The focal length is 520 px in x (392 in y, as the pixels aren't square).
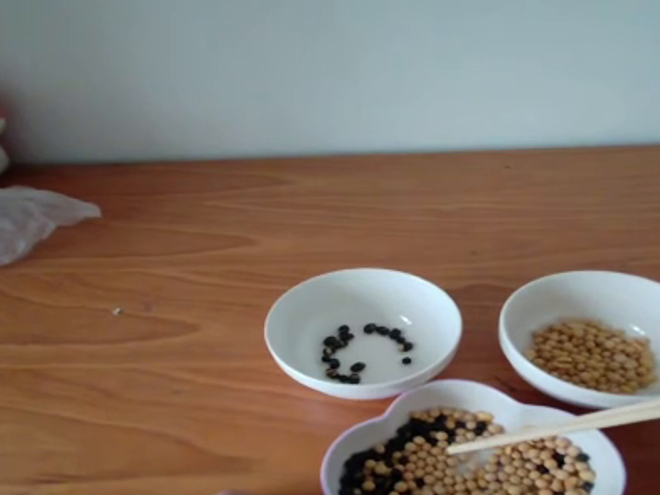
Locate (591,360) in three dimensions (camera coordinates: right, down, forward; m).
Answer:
(0.163, 0.093, 0.311)

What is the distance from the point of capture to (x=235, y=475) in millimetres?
278

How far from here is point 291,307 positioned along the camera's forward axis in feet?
1.078

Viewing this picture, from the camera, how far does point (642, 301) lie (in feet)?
1.010

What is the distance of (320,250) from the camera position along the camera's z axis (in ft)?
1.490

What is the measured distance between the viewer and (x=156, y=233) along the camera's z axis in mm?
495

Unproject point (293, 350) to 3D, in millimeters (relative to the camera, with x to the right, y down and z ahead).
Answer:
(-23, 88, 328)

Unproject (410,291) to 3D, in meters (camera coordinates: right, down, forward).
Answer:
(0.051, 0.037, 0.326)

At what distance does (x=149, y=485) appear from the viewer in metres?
0.276

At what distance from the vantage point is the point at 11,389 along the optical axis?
13.70 inches

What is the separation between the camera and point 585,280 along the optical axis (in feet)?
1.017

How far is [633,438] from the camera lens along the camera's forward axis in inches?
10.95

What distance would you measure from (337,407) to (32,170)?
20.47 inches
